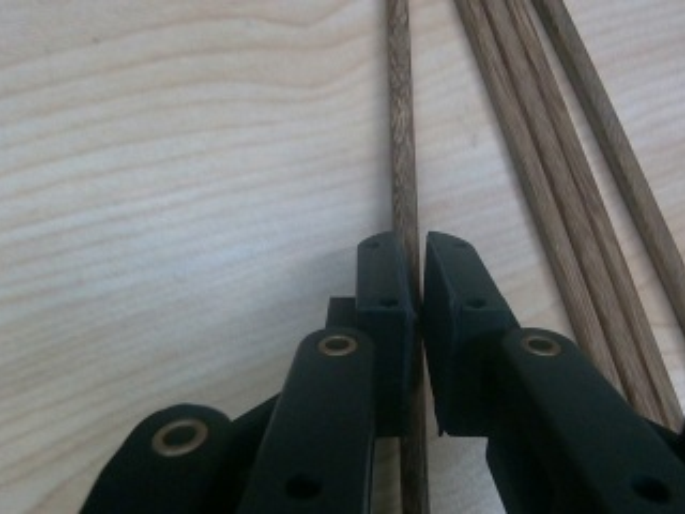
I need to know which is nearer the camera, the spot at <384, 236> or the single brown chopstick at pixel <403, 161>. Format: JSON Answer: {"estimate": "spot at <384, 236>"}
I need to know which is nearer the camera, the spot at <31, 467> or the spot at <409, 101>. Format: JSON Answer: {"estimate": "spot at <31, 467>"}
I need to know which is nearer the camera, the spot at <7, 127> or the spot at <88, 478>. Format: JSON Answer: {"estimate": "spot at <88, 478>"}
